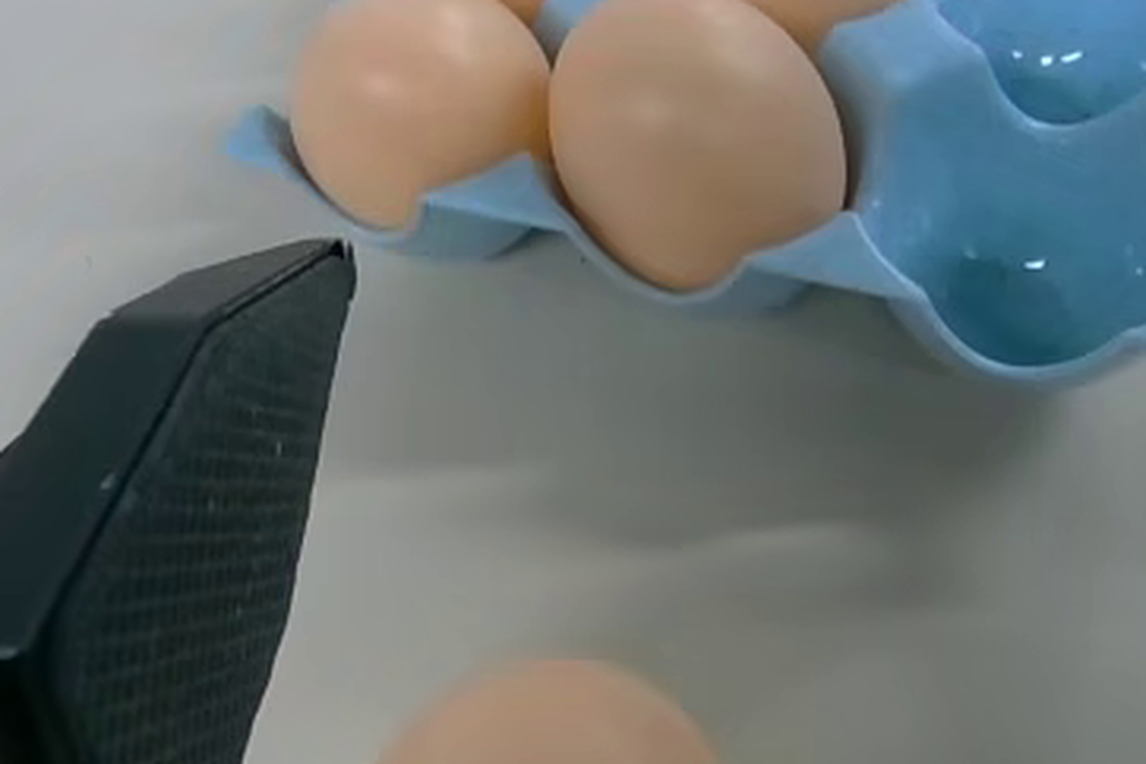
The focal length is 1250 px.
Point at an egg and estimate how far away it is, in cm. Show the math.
Position in the image: (692, 112)
Edge pixels: (567, 192), (807, 59)
Size in pixels = sqrt((807 - 567)^2 + (192 - 59)^2) = 274 px
Physical size: about 3.8 cm
Distance from the camera = focal length * physical size / size in pixels = 1250 * 3.8 / 274 = 17.3 cm
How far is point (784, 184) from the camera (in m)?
0.170
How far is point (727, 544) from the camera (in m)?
0.162
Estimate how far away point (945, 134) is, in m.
0.185
